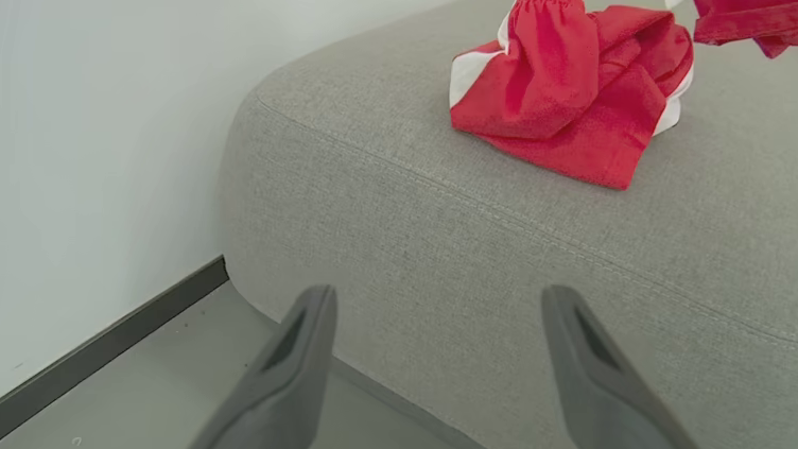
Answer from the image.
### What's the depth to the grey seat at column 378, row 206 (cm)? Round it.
Depth: 39 centimetres.

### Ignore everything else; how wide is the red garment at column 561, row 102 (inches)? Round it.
Probably around 4 inches.

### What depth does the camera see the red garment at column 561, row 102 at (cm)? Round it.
Roughly 34 centimetres.

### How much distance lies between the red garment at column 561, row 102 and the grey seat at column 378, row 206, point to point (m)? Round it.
About 0.15 metres.

